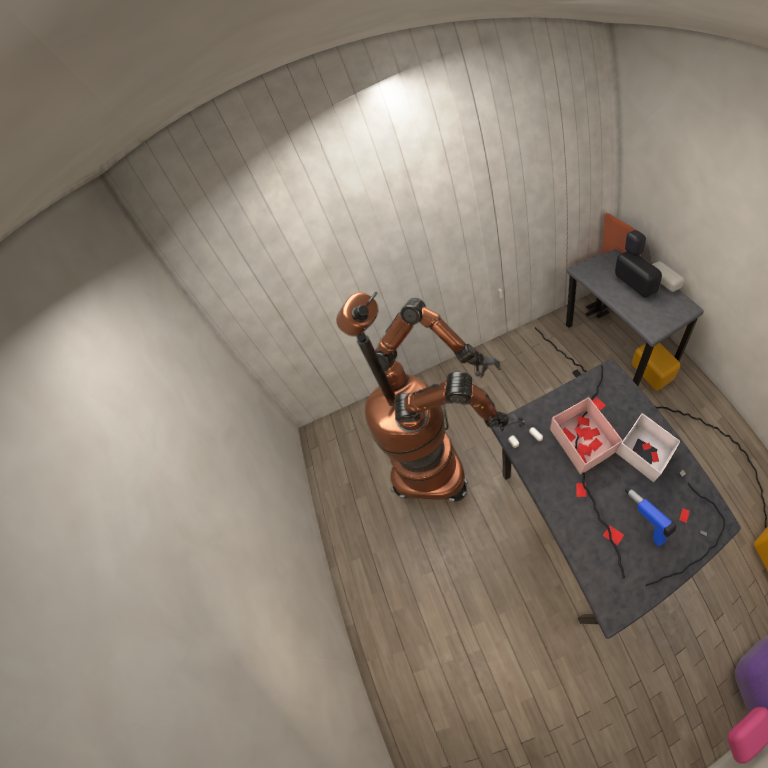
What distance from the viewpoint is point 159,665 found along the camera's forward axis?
2.144 ft

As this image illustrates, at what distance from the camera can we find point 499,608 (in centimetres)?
180.5

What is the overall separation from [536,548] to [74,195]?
127.66 inches

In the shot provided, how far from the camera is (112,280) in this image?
124.0cm

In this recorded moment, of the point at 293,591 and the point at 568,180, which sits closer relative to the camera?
the point at 293,591

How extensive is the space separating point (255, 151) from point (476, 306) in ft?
6.68

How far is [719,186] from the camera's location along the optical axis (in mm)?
1305

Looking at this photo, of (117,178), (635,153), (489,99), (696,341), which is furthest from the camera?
(696,341)

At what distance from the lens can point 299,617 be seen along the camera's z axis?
1.56 meters

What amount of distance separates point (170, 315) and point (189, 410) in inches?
22.91

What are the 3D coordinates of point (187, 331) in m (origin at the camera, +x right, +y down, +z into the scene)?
(-1.158, -0.309, 1.846)

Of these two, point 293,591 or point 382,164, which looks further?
point 382,164

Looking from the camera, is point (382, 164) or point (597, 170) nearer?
point (382, 164)

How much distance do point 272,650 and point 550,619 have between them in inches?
62.89

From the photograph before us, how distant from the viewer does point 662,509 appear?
124.0 centimetres

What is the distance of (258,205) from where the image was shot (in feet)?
5.77

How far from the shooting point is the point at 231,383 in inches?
86.25

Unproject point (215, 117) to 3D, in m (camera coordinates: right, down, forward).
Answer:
(-0.875, -1.383, 1.318)

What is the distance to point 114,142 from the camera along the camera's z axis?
77.4 cm

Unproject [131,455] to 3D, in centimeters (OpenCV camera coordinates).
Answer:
(-91.6, 25.9, 103.6)

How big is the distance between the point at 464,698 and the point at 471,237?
10.057 feet

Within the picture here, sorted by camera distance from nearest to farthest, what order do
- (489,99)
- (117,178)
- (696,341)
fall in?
(117,178), (489,99), (696,341)

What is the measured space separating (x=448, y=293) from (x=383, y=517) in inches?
68.86
